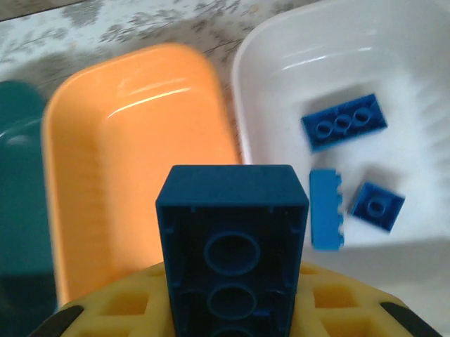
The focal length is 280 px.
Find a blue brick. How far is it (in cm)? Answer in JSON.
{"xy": [327, 238], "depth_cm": 21.7}
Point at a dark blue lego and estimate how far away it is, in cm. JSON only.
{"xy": [232, 220], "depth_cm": 5.9}
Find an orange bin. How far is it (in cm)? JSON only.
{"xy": [143, 112], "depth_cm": 29.4}
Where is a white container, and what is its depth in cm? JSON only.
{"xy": [324, 54], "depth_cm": 25.3}
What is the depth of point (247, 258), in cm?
6.3
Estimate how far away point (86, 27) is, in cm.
33.6
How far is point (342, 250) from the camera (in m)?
0.241
